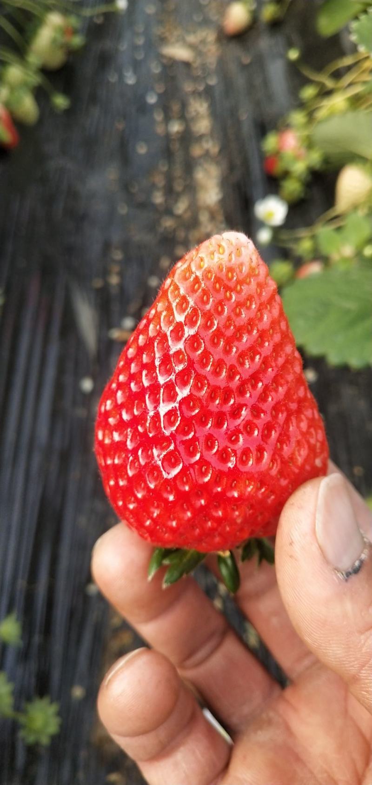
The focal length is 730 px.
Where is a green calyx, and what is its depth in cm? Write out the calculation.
Location: (195, 557)
Edge pixels: (149, 568), (273, 556)
Size in the image = sqrt((273 - 149)**2 + (568 - 556)**2) = 125 px
True size ~ 2.5 cm
Distance = focal length * true size / size in the image = 730 * 2.5 / 125 = 14.6 cm
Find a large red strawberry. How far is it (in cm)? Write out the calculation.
Location: (209, 411)
Edge pixels: (188, 571), (230, 231)
Size in the image = sqrt((230 - 188)**2 + (571 - 231)**2) = 343 px
True size ~ 6.2 cm
Distance = focal length * true size / size in the image = 730 * 6.2 / 343 = 13.2 cm
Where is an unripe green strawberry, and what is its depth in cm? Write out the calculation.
Location: (51, 42)
Edge pixels: (48, 69), (54, 11)
Size in the image = sqrt((54 - 48)**2 + (69 - 11)**2) = 58 px
True size ~ 3.0 cm
Distance = focal length * true size / size in the image = 730 * 3.0 / 58 = 37.8 cm
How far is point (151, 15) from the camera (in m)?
0.428
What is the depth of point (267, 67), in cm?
37.9
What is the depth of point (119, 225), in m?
0.331
